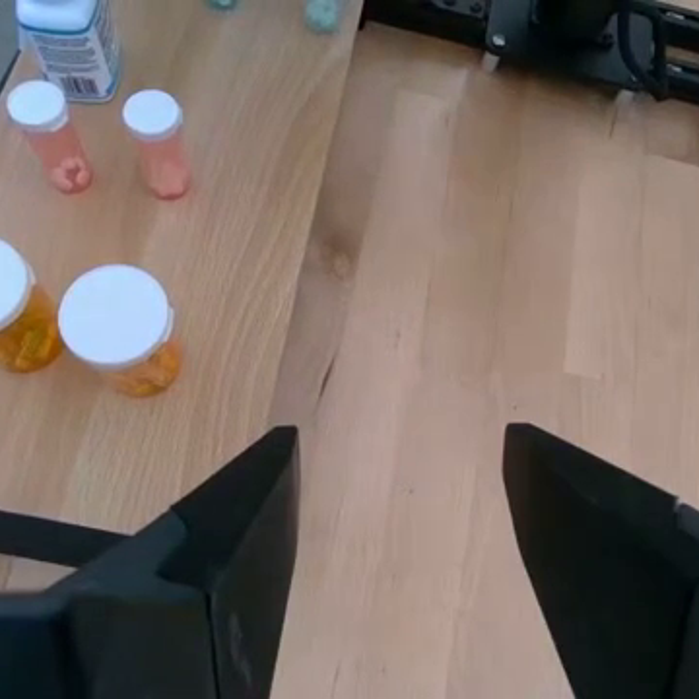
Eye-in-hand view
Input: Set the gripper width for the orange-bodied bottle at (35, 98): how wide is it?
Output: Looks like 2.3 cm.
Input: Distance of the white bottle at (88, 39) relative to the orange-bodied bottle at (35, 98)?
Output: Around 5.3 cm.
Input: What is the real-world size of the orange-bodied bottle at (35, 98) at its longest?
Output: 6.3 cm or so.
Input: Can you tell how far the white bottle at (88, 39) is from the camera?
Output: 32.8 cm or so.
